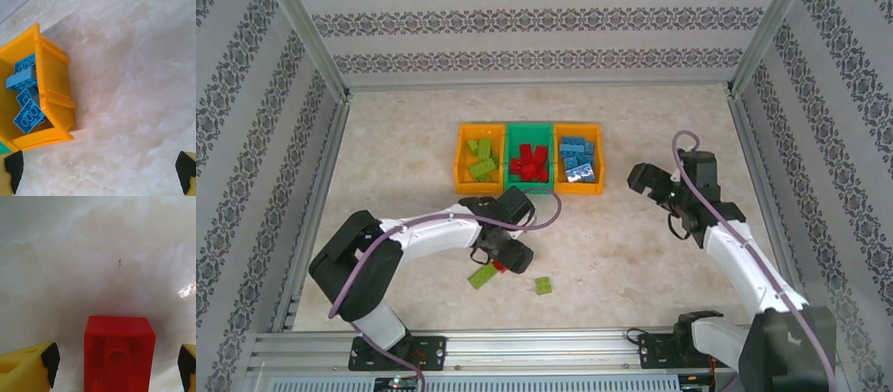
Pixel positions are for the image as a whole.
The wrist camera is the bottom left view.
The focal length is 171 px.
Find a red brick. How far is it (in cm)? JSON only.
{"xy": [119, 353], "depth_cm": 8.0}
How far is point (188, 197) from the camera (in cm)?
8.4
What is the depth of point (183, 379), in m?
0.09
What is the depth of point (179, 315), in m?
0.10
